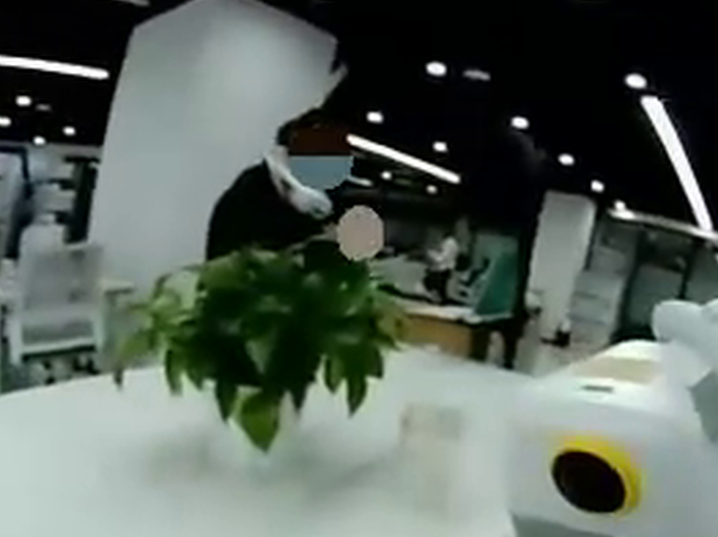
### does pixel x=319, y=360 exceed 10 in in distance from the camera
yes

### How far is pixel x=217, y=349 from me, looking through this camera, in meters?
0.710 m

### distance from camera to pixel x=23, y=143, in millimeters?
4828 mm

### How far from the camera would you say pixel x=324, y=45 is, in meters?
3.709 m

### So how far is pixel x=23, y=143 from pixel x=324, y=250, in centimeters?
532.9 cm

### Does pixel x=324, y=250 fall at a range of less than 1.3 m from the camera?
yes

